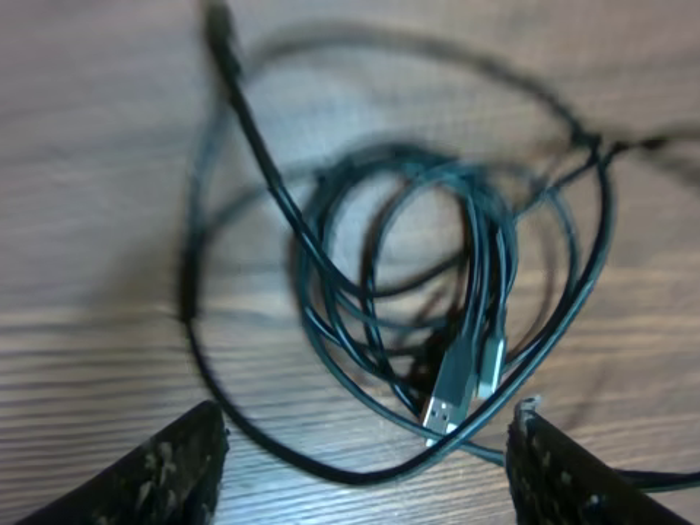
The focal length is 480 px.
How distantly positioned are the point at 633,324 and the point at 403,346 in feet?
0.423

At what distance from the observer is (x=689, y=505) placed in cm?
25.8

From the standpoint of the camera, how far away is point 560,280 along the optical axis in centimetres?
23.1

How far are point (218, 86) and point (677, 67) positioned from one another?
23.2cm

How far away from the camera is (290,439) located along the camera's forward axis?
0.677 feet

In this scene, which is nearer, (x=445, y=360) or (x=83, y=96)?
(x=83, y=96)

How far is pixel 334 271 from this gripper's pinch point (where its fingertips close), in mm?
115

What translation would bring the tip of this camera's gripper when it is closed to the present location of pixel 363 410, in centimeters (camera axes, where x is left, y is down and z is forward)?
(-0.3, 3.3, 11.8)

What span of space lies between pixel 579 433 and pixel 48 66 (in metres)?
0.288

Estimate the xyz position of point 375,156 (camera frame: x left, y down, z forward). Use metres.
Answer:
(-0.011, -0.046, 0.207)

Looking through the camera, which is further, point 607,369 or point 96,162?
point 607,369

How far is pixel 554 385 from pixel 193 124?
0.680ft

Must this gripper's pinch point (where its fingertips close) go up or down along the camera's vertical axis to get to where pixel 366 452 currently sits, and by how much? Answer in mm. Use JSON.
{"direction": "down", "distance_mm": 53}

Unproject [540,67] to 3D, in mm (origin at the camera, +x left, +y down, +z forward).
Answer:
(-91, -93, 222)

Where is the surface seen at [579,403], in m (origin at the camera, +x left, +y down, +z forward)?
(-0.119, 0.073, 0.238)

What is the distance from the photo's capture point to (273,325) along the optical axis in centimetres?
20.2

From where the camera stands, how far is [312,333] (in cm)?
20.6

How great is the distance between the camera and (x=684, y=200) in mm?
245

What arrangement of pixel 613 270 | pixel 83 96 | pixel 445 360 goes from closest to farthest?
pixel 83 96 < pixel 445 360 < pixel 613 270

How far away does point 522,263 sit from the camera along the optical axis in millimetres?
226

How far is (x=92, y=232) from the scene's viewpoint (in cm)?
18.5

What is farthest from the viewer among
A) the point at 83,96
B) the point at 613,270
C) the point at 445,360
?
the point at 613,270

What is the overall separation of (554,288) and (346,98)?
0.135m

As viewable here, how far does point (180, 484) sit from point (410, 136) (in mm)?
171

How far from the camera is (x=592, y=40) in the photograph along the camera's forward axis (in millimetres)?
227

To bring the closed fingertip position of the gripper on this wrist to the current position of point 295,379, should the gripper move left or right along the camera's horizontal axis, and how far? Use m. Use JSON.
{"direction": "left", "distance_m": 0.027}

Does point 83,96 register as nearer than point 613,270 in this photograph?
Yes
